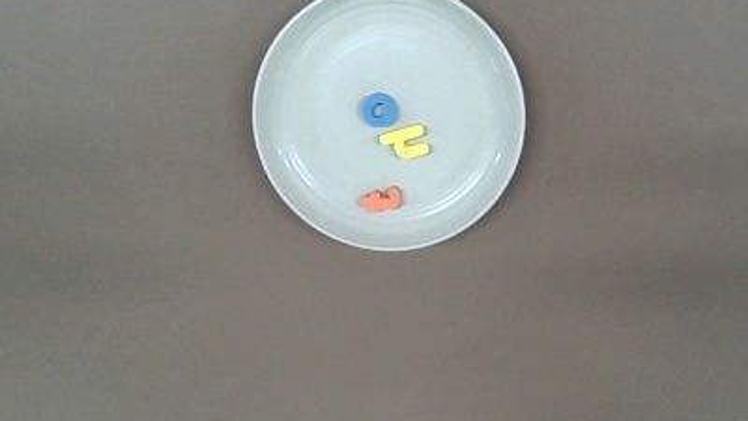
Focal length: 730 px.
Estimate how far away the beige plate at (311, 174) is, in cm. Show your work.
Physical span ≈ 20.2 cm
Edge pixels: (251, 116), (526, 116)
Span in the image = 526 - 251 = 275 px
Distance = focal length × physical span / span in the image = 730 × 20.2 / 275 = 53.6 cm
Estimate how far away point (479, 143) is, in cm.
55.0
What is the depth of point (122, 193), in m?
0.578
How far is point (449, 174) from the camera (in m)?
0.560
